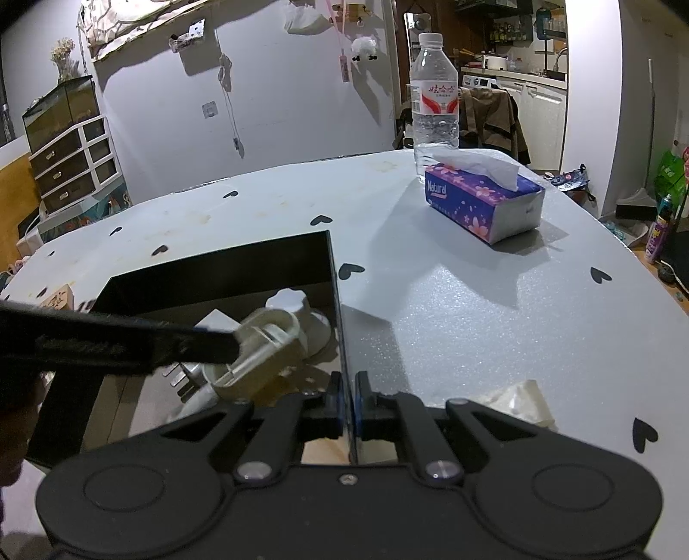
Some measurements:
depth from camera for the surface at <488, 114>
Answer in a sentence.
I'd estimate 91.9 centimeters.
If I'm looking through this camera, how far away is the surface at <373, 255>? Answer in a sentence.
Its depth is about 31.1 centimeters.
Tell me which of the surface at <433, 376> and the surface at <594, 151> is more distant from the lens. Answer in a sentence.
The more distant is the surface at <594, 151>.
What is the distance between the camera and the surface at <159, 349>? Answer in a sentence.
It's 9.7 centimeters away.
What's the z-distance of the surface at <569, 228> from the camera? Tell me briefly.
Somewhere near 32.0 centimeters.
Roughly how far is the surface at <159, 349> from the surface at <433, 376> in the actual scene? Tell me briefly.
Roughly 16.2 centimeters in a straight line.
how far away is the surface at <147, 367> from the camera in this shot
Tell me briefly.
Estimated at 9.5 centimeters.
